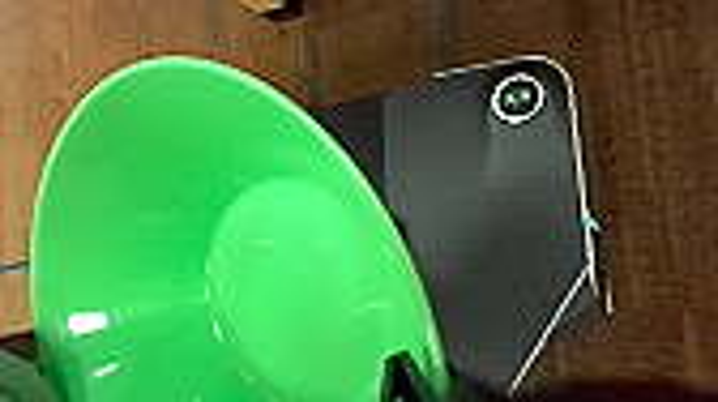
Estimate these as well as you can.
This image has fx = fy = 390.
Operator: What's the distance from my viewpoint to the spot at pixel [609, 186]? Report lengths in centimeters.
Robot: Approximately 63.2 cm.
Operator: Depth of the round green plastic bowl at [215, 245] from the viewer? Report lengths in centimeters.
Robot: 18.9 cm, roughly.
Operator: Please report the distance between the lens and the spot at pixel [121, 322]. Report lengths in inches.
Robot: 7.1 in.
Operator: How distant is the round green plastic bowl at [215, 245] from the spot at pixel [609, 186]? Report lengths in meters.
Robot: I get 0.655 m.
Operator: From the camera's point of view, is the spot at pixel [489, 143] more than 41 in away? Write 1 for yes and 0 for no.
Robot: 0
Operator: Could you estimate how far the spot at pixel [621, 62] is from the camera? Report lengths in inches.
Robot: 24.5 in, roughly.
